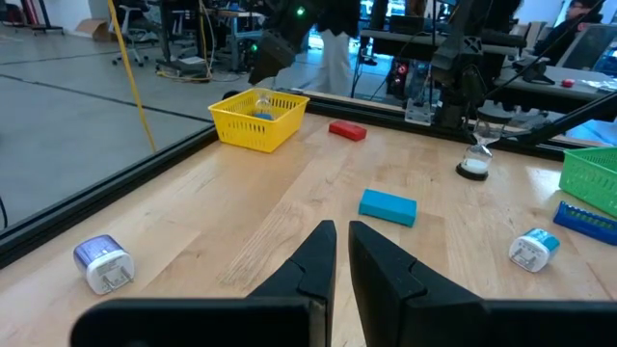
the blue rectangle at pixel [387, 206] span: 6 cm
